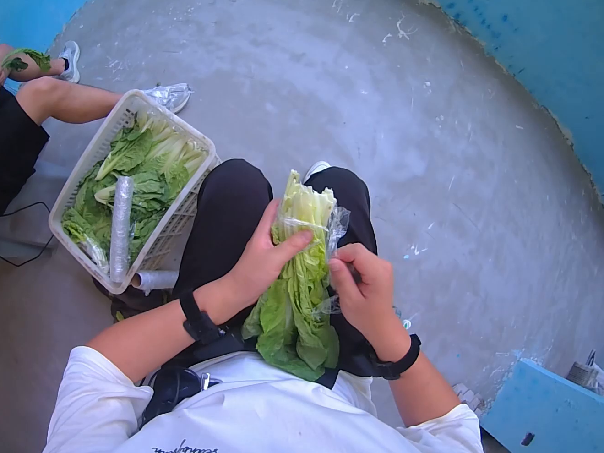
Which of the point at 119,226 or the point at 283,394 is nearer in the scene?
the point at 283,394

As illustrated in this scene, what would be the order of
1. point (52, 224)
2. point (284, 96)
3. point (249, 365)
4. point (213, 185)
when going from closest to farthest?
1. point (249, 365)
2. point (213, 185)
3. point (52, 224)
4. point (284, 96)

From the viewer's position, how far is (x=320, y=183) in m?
0.570

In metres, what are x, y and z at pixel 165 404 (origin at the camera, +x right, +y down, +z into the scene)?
(-0.200, 0.280, 0.334)

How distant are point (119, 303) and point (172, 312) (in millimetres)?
779

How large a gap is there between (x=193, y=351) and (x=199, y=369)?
62 mm

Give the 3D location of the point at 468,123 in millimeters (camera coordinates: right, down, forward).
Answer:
(844, -493, 1165)

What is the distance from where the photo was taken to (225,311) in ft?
1.125

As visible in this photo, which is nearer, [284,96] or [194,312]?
[194,312]

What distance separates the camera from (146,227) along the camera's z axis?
71.8cm

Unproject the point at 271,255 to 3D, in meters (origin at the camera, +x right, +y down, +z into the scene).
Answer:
(-0.036, 0.035, 0.338)

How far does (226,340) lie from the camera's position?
1.155 ft

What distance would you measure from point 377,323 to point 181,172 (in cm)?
66.7

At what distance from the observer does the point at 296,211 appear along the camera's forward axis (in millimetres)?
340

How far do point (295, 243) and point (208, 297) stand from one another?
129 millimetres

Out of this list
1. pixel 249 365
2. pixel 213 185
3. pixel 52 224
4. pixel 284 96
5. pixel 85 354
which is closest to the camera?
pixel 85 354

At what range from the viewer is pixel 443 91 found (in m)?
1.136

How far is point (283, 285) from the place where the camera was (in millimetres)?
373

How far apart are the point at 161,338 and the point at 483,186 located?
55.85 inches

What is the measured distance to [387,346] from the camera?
33.6cm

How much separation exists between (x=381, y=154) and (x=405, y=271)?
0.486 metres

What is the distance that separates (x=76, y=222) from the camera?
25.87 inches

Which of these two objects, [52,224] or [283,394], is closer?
[283,394]
